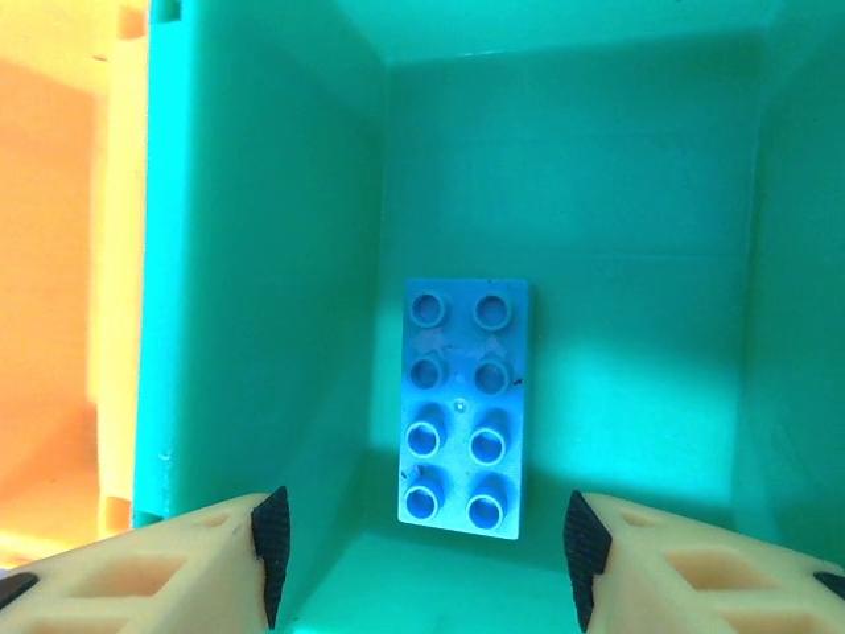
### Find: distance between gripper tips and the blue eight-stud brick at column 462, row 410. (in mm) A rough figure will do.
around 42 millimetres

### sideways and vertical correction to aim the gripper at the green bin at column 264, row 264 in mm? A rough figure will do.
left 33 millimetres, up 37 millimetres

### Distance from the jaw tips to the green bin at column 264, row 264 along the approach axis in mm? A rough figure will do.
around 31 millimetres

